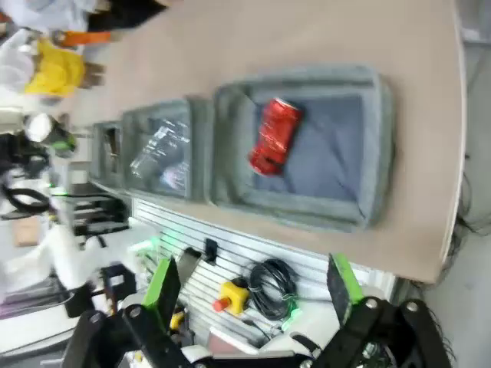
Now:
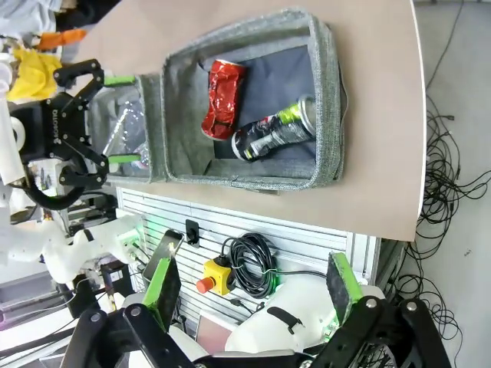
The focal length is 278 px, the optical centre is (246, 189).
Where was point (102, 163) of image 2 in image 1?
moved
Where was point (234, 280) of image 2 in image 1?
[249, 300]
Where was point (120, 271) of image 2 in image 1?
[121, 276]
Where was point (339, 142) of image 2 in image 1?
[384, 192]
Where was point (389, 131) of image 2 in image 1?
[426, 185]
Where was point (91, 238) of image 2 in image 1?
[104, 246]
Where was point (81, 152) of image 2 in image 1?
moved
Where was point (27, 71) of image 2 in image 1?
[49, 67]
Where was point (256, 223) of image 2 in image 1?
[280, 250]
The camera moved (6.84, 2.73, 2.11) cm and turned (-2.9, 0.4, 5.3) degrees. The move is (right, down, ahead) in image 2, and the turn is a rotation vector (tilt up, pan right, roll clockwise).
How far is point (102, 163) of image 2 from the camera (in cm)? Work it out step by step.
Same point in image 1: it moved, so can't triangulate
Depth by eye ≈ 29.8 cm
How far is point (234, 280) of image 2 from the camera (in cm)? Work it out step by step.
Same point in image 1: (249, 300)
Lens distortion: too large to triangulate
Depth by eye ≈ 72.8 cm
